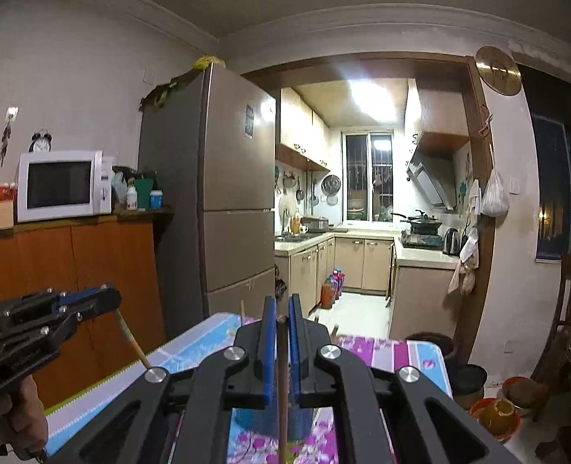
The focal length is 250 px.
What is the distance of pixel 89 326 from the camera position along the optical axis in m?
0.720

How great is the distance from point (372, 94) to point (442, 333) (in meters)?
2.340

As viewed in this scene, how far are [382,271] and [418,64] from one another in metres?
2.434

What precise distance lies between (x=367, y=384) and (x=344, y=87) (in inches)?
104.64

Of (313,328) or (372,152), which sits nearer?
(313,328)

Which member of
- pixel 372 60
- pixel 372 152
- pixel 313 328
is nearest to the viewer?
pixel 313 328

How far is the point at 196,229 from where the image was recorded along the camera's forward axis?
3.379 ft

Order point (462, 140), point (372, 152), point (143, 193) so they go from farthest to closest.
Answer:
point (372, 152) > point (462, 140) > point (143, 193)

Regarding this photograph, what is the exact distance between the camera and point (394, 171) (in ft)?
10.983

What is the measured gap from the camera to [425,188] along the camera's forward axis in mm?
2456

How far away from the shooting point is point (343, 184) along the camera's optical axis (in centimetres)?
364.8

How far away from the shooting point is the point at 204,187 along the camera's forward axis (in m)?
0.993

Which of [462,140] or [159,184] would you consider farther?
[462,140]

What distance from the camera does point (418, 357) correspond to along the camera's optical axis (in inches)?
22.37

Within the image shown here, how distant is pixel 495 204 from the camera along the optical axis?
3.282 feet

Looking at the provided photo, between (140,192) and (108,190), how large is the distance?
149 mm

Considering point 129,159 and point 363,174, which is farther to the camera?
point 363,174

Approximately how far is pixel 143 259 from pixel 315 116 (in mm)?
2628

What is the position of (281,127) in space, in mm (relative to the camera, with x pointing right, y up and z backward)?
(-33, 898, -2052)

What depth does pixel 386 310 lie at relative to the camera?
103.17 inches

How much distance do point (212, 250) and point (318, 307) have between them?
2003 millimetres

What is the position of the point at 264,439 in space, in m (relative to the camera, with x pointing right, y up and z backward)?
(-0.036, -0.366, -0.336)

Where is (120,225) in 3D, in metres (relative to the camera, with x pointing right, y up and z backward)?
(-0.678, 0.034, -0.881)
